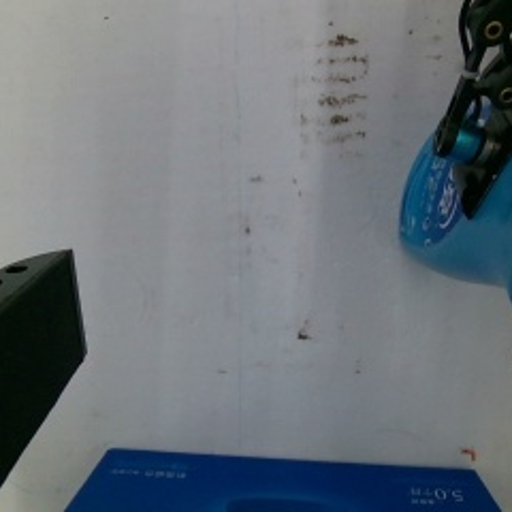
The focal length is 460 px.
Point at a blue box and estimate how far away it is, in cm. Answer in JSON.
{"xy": [141, 481], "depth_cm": 28.0}
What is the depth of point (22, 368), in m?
0.077
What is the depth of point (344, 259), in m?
0.289
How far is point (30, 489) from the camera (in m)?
0.322
